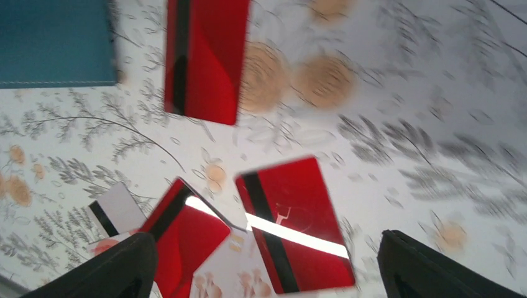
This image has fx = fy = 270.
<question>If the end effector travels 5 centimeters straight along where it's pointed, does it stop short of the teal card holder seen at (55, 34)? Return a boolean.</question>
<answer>True</answer>
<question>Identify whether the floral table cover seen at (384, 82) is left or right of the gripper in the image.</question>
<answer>Right.</answer>
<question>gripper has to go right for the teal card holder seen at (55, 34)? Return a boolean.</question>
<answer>False</answer>
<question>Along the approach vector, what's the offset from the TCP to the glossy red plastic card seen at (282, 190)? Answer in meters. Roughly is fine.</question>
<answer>0.06 meters.</answer>
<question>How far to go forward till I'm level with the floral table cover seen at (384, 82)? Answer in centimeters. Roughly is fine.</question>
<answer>6 centimeters.</answer>
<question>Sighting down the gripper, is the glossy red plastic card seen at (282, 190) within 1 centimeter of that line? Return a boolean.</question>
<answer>False</answer>
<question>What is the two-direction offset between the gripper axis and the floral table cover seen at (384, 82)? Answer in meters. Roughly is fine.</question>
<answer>0.06 meters right; 0.05 meters up.</answer>
